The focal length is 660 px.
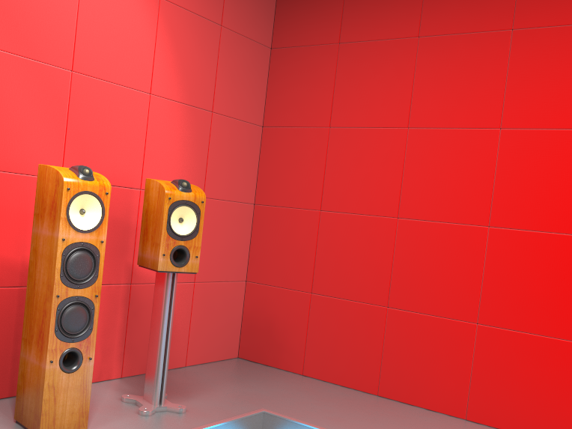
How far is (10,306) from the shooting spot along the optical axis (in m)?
2.86

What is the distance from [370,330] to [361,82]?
4.68 feet

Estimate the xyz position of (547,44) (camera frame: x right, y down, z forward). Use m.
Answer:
(1.28, -0.83, 3.34)

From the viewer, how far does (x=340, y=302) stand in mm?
3878

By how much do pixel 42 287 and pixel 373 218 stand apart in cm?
195

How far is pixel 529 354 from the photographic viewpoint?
3278 mm

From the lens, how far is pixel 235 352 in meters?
4.24

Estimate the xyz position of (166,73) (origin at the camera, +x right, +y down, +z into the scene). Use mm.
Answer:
(-636, -748, 3536)

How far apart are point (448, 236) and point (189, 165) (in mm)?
1469

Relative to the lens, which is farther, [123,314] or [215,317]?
[215,317]

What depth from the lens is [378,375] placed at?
146 inches

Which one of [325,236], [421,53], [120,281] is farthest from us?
[325,236]

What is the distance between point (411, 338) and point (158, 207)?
1590 millimetres

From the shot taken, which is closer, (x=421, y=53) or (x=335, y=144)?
(x=421, y=53)

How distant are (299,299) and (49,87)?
6.28 feet

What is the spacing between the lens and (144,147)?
11.3 ft

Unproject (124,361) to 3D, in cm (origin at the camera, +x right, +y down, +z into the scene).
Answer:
(-85, 78, 345)

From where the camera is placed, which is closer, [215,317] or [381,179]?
[381,179]

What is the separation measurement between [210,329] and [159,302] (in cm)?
107

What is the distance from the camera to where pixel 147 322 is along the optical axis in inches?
140

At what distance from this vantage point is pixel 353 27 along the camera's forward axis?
396cm

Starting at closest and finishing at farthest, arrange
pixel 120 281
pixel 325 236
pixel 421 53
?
pixel 120 281, pixel 421 53, pixel 325 236

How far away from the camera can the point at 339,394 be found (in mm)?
3651
